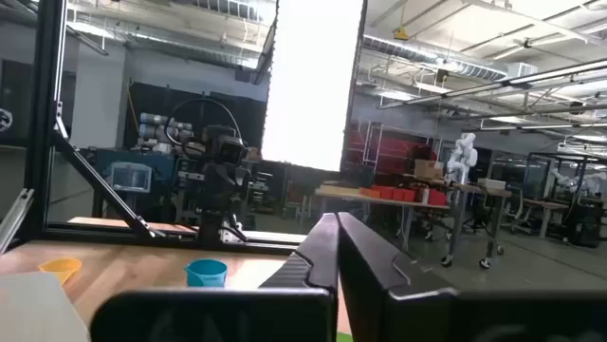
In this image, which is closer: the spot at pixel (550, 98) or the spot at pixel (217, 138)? The spot at pixel (217, 138).
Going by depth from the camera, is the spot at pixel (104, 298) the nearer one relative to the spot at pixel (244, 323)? No.
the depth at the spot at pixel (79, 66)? Approx. 11.7 feet.
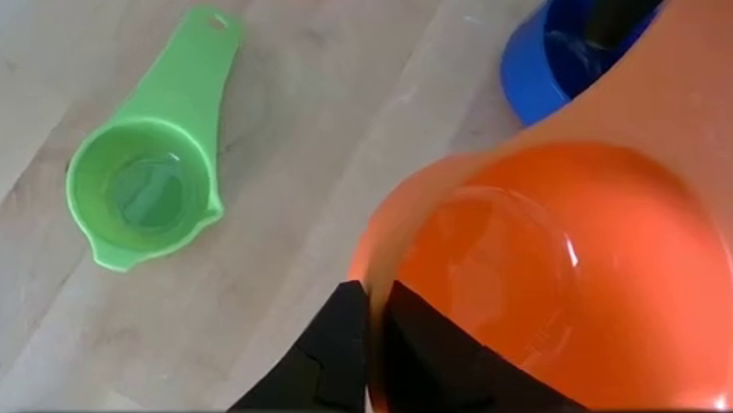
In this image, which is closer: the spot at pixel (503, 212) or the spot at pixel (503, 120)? The spot at pixel (503, 212).
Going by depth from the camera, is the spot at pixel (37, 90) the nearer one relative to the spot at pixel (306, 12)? Yes.
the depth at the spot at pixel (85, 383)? Approx. 0.8 feet.
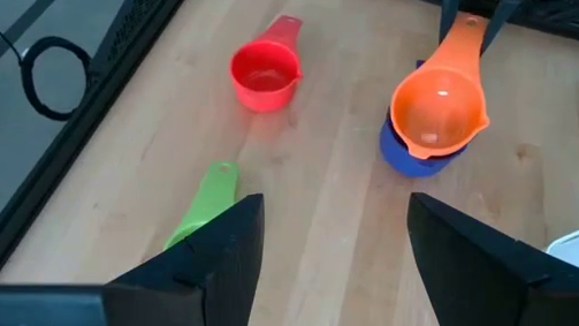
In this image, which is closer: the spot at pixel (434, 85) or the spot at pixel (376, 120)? The spot at pixel (434, 85).
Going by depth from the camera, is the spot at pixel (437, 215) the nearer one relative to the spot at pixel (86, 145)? Yes.
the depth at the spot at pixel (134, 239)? Approx. 1.2 feet.
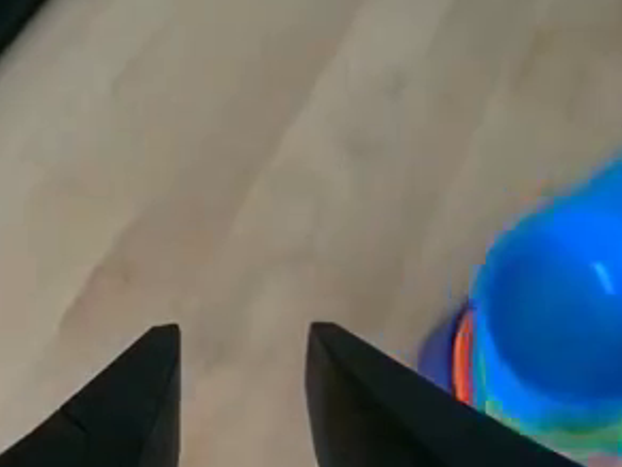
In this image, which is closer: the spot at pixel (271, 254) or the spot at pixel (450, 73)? The spot at pixel (271, 254).
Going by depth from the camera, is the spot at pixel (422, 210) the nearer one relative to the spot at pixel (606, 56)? Yes.
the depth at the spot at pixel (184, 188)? Approx. 1.2 feet.
